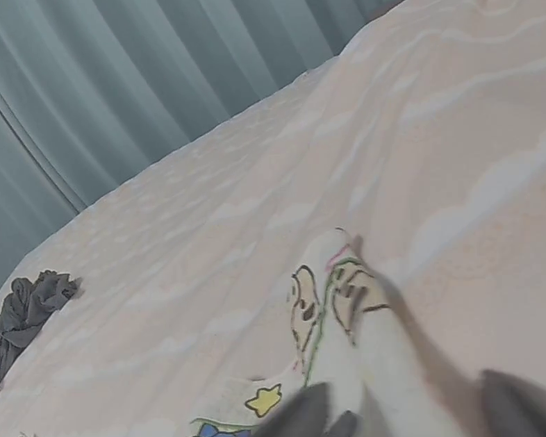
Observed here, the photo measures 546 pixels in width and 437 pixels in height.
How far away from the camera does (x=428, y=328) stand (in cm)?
9.0

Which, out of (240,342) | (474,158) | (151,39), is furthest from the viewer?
(151,39)

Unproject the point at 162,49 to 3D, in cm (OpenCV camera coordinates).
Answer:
(-40.6, -56.1, 119.5)

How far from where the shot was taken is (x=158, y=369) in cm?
29.6

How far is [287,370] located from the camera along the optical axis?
0.618 feet

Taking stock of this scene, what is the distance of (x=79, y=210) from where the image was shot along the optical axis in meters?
1.597

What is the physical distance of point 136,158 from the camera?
1439mm

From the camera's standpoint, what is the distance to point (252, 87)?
4.064 feet

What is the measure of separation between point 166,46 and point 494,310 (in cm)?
133.7

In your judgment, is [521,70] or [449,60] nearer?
[521,70]

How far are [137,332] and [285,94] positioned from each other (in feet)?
2.087

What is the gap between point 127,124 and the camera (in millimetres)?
1362

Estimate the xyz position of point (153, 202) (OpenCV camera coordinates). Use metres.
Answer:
(-0.246, -0.030, 0.754)

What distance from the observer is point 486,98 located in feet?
0.427

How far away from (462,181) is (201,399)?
211mm

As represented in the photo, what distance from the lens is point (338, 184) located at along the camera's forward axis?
26.3 centimetres

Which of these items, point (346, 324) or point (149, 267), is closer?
point (346, 324)

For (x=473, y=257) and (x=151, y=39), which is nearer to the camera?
(x=473, y=257)

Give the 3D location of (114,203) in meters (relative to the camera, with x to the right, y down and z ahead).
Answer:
(-0.452, -0.039, 1.033)

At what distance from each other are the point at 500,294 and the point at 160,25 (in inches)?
52.56

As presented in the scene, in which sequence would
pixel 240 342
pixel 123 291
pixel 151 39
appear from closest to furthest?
1. pixel 240 342
2. pixel 123 291
3. pixel 151 39

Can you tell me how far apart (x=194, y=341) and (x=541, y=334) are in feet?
0.870

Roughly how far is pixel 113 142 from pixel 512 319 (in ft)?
5.052
